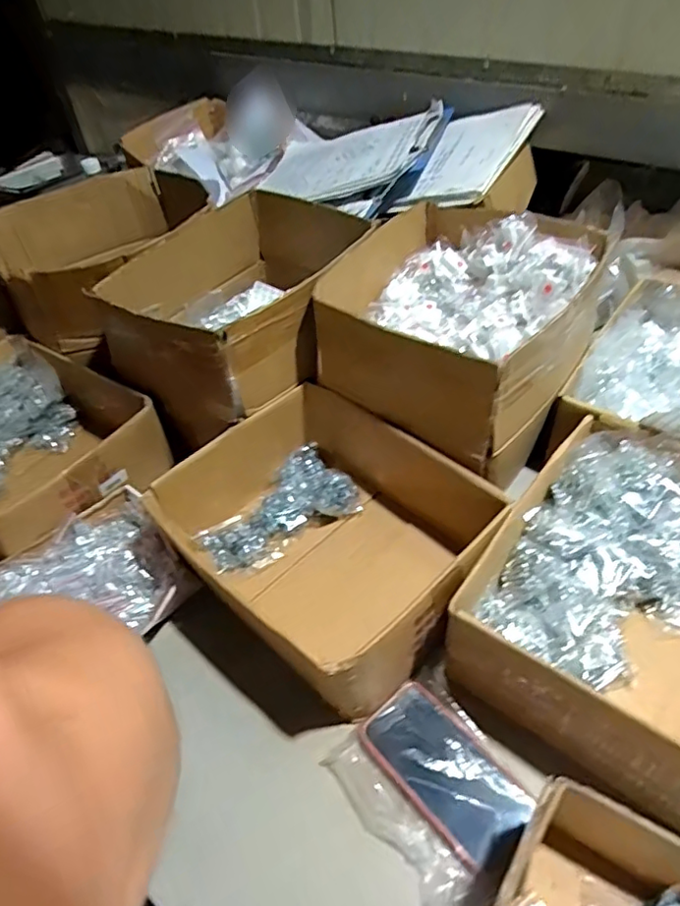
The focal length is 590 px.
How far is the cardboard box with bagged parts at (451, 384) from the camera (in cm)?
72.6
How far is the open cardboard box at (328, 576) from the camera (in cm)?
65.9
